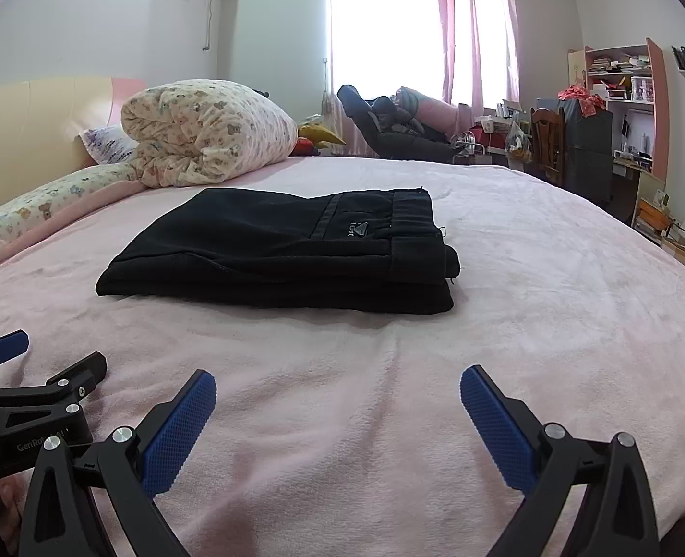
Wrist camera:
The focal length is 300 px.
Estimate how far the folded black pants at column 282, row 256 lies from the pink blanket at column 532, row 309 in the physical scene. 209 millimetres
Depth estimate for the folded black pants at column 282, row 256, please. 212 millimetres
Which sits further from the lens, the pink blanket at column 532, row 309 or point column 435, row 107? Point column 435, row 107
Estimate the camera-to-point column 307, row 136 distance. 1834 millimetres
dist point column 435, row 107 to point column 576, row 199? 1164 millimetres
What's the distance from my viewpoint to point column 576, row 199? 706 millimetres
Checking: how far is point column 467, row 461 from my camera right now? 107 millimetres
